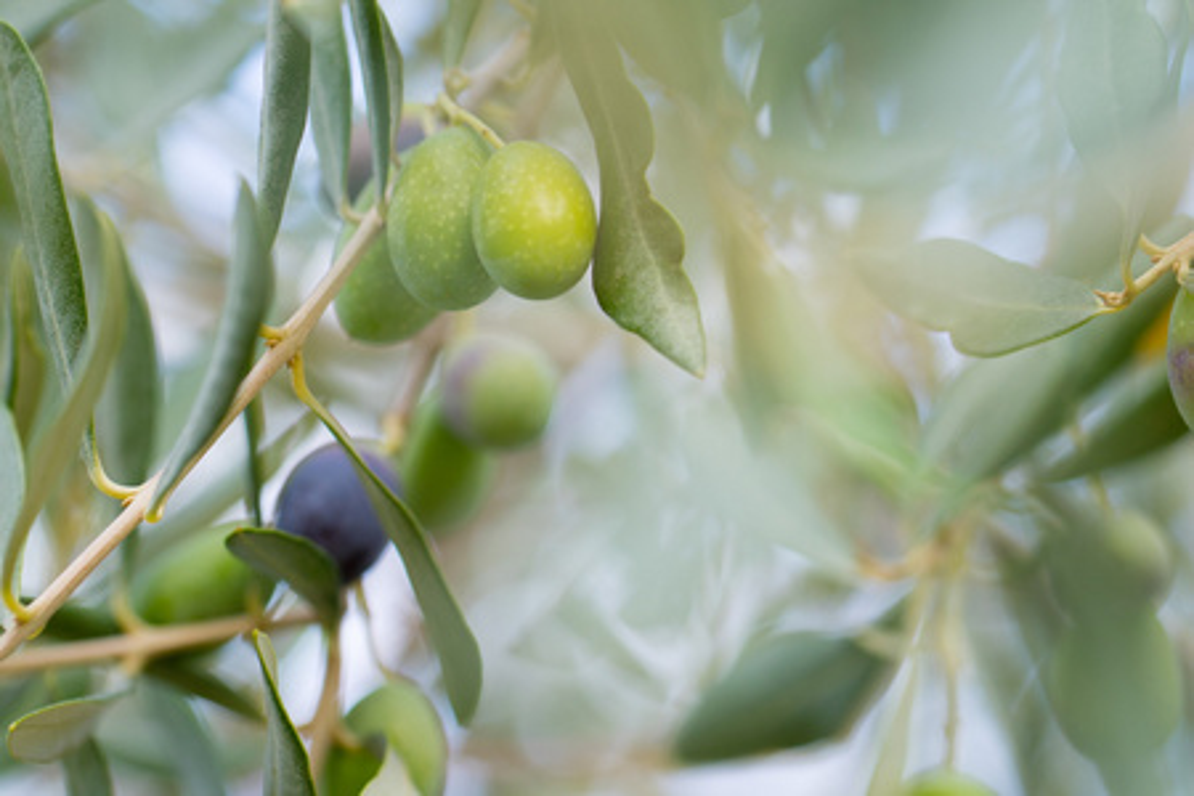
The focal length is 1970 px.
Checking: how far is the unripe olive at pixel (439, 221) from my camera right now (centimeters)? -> 24.1 centimeters
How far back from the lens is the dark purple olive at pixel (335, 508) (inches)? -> 11.4 inches
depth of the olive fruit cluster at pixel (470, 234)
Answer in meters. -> 0.243 meters
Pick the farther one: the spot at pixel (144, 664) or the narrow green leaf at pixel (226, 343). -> The spot at pixel (144, 664)
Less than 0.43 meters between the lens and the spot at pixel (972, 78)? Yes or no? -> Yes
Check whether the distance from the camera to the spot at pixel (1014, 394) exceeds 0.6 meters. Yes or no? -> No
